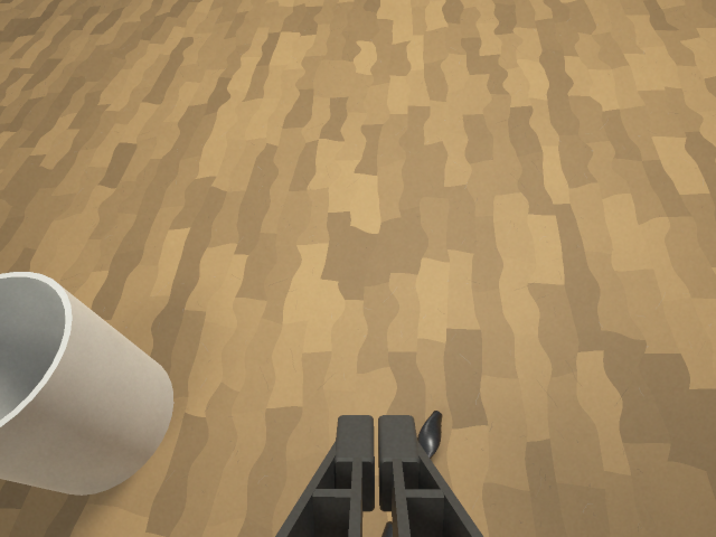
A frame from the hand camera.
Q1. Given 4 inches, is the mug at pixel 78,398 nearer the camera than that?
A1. No

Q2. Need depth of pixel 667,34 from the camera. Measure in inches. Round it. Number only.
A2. 17

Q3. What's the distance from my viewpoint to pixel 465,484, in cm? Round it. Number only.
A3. 24

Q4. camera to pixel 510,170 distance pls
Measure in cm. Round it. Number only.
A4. 36

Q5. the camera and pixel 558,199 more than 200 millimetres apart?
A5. Yes

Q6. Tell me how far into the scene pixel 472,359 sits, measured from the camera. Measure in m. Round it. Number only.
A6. 0.28

